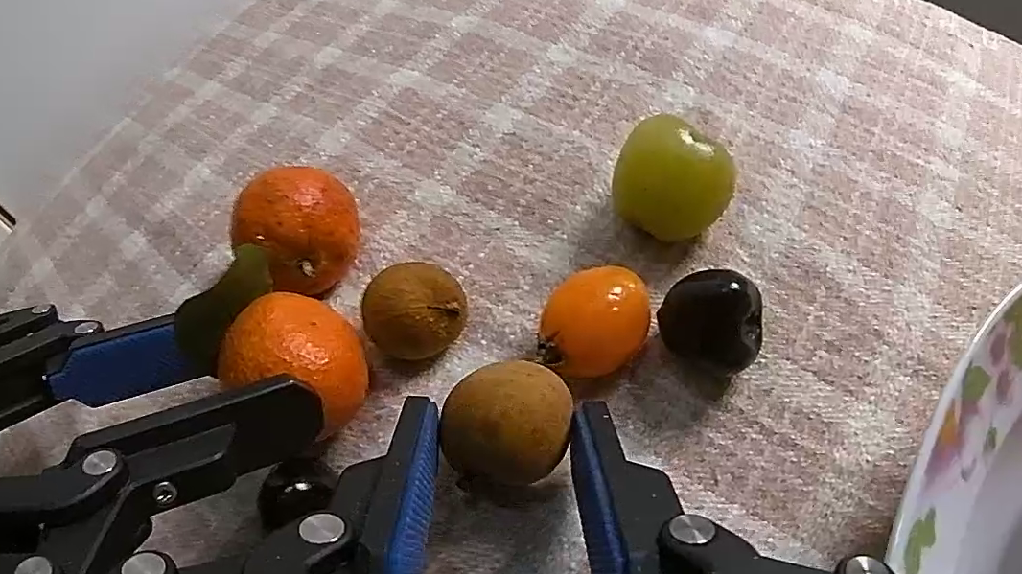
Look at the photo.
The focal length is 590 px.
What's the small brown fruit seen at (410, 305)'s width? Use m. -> 0.027 m
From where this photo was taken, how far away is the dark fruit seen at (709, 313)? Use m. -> 0.128 m
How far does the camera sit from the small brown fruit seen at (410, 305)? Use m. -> 0.144 m
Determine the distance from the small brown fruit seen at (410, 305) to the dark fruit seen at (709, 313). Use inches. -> 2.8 in
